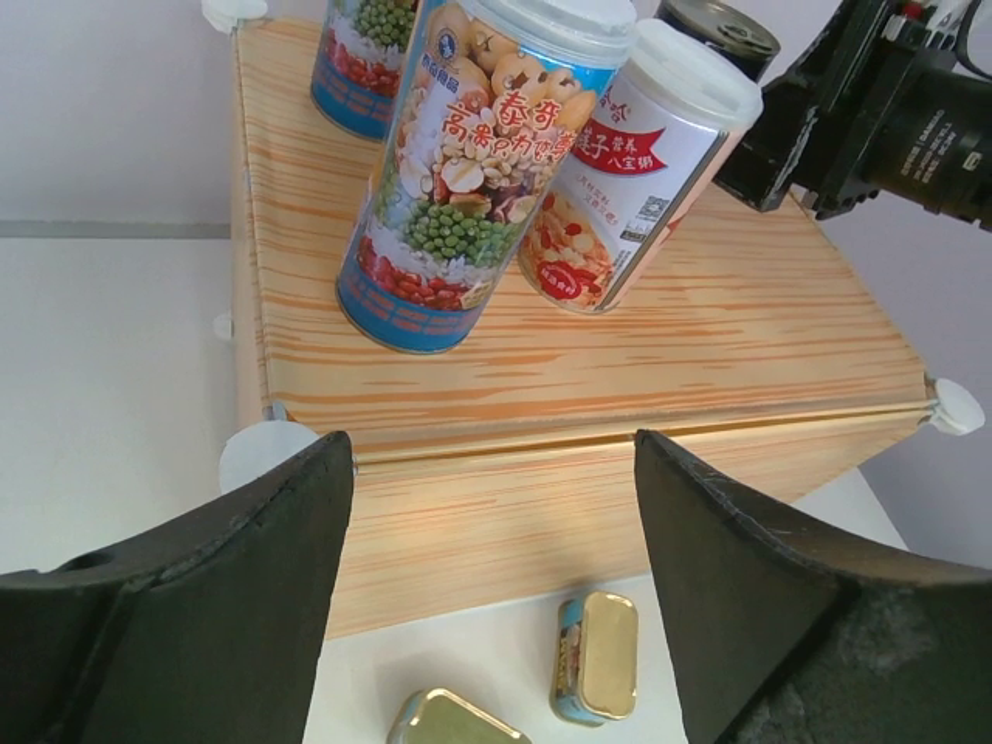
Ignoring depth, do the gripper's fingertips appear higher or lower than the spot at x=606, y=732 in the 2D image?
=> higher
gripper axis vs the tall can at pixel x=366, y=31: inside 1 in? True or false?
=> false
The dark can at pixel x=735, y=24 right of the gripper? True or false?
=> true
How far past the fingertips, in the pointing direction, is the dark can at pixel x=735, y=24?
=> ~11.3 in
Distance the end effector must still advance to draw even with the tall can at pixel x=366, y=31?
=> ~9.1 in
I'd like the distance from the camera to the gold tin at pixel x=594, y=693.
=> ~18.4 in
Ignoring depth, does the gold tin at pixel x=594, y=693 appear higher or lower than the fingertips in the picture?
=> lower
